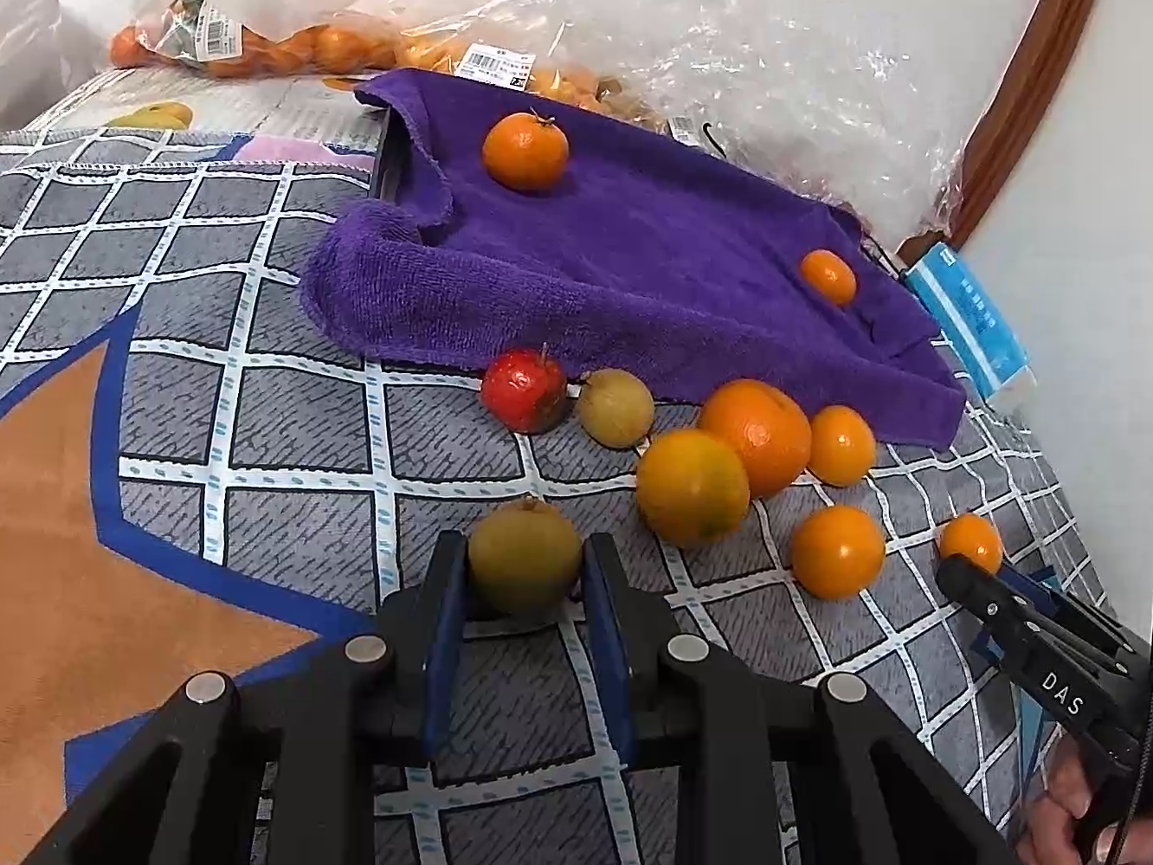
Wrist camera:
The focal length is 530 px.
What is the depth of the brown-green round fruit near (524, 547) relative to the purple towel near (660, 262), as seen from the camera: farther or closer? Closer.
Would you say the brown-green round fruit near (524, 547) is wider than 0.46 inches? Yes.
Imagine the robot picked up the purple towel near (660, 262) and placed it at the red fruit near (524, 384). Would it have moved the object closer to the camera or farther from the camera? Closer.
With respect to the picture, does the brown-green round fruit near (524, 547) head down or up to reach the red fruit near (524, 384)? Up.
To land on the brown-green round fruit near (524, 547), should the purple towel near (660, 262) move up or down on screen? Down.
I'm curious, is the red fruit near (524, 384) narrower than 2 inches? Yes.
